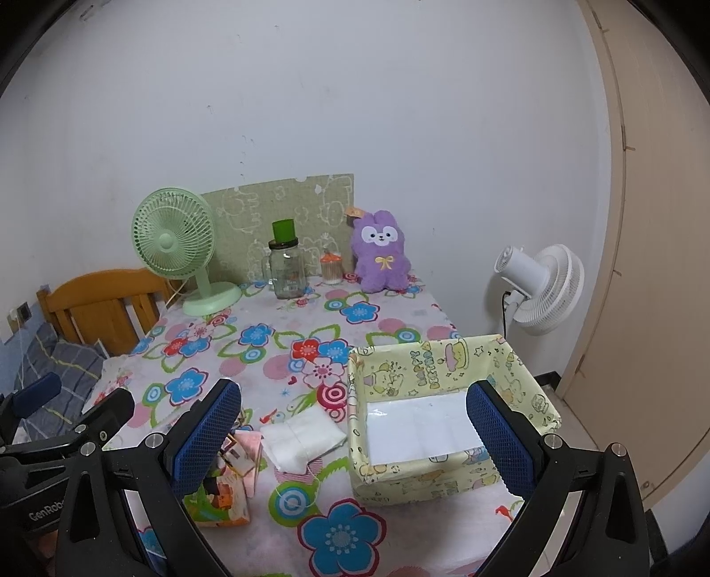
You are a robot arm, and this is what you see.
1. If every pixel's x is replaced by image width minus x, does the purple plush rabbit then sit to the left or right of the white floor fan?
Right
2. If a scanner read the photo column by column starting from the left, which would it reach first: the white floor fan or the purple plush rabbit?
The purple plush rabbit
